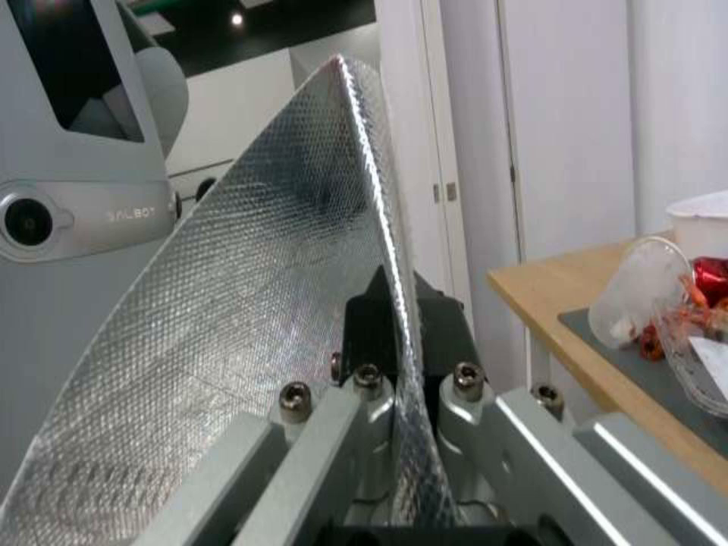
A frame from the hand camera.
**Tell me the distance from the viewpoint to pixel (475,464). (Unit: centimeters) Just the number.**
9.1

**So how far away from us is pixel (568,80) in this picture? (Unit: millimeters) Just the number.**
1144

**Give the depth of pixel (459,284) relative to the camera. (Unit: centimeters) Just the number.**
119.1

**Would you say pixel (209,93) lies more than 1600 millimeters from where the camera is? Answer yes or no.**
Yes

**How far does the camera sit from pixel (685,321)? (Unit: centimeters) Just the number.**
42.2

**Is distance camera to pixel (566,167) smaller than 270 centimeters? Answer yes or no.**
Yes

